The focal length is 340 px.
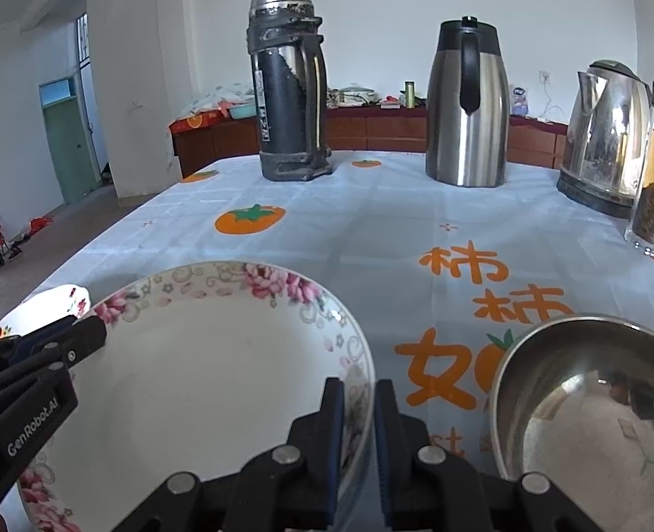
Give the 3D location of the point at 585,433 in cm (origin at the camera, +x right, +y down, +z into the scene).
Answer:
(10.9, 6.8, 10.1)

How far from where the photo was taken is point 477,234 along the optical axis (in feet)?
1.08

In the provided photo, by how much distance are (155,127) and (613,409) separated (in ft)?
12.14

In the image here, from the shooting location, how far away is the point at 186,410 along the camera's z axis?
14.3 cm

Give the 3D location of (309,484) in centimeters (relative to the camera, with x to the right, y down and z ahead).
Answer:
(-0.4, 4.6, 6.2)

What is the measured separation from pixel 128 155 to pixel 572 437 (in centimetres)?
409.0

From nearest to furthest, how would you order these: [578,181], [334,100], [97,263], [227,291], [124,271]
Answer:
[227,291], [124,271], [97,263], [578,181], [334,100]

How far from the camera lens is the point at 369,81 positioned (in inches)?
88.14

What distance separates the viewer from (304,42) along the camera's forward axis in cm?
42.3

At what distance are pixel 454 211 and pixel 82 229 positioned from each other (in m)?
4.13

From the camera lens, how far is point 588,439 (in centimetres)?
9.9

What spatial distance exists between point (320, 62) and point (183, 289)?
1.343 feet

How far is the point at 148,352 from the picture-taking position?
0.17m

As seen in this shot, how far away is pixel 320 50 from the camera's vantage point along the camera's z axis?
437 millimetres

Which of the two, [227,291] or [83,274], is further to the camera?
[83,274]

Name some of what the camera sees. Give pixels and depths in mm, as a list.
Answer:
- steel bowl (613, 433): 95 mm

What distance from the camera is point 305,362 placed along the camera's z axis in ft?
0.50

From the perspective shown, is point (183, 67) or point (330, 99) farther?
point (183, 67)
